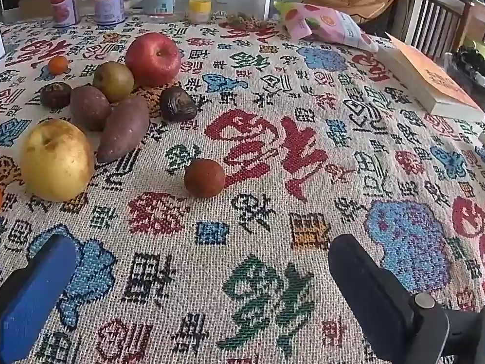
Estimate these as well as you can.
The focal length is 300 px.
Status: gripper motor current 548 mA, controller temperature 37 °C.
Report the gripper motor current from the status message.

The gripper motor current is 548 mA.

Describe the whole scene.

A table is covered with a woven cloth printed with colourful characters and shapes, and a group of fruits and vegetables sits on its left side. A thick book lies near the right edge, with bottles and a pink patterned item towards the back. Two dark gripper fingers reach in from the bottom corners.

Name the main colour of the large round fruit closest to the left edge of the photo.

It is mostly yellow.

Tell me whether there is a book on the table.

Yes, there is.

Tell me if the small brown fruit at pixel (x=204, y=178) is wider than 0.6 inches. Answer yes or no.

yes

